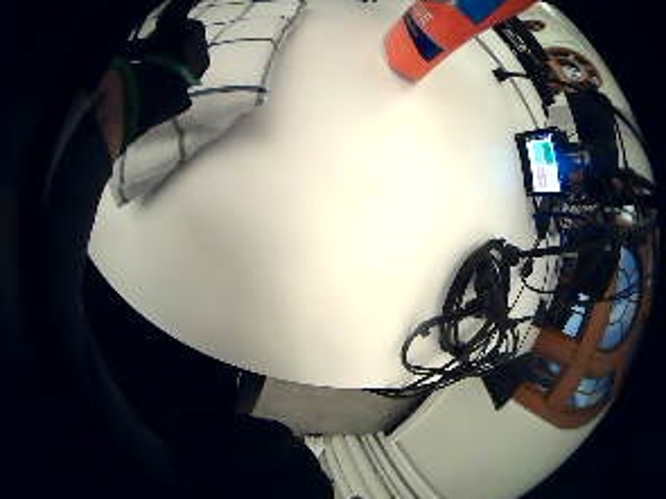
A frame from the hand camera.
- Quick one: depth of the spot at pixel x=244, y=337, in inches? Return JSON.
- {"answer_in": 4.9}
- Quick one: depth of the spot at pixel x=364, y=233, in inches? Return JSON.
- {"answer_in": 4.9}
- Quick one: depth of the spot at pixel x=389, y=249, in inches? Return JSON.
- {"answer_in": 5.2}
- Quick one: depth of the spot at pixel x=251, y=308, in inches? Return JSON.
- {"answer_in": 4.7}
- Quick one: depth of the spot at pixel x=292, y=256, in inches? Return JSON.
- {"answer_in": 4.6}
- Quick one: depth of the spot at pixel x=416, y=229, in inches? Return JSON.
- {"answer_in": 5.3}
